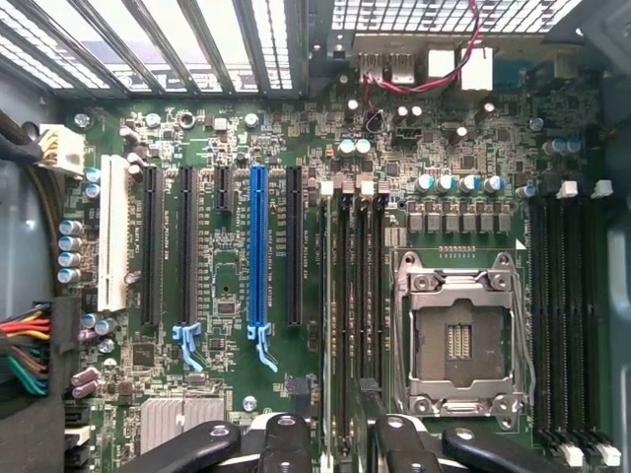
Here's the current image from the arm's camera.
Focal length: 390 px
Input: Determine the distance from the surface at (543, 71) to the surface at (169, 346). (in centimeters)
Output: 27.2 centimeters.
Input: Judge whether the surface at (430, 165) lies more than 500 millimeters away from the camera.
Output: No.
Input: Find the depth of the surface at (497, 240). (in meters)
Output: 0.231 meters.
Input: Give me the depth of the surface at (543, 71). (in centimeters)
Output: 22.5 centimeters.
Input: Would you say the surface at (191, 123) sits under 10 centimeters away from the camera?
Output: No.
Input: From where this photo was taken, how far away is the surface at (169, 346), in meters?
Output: 0.225 meters.
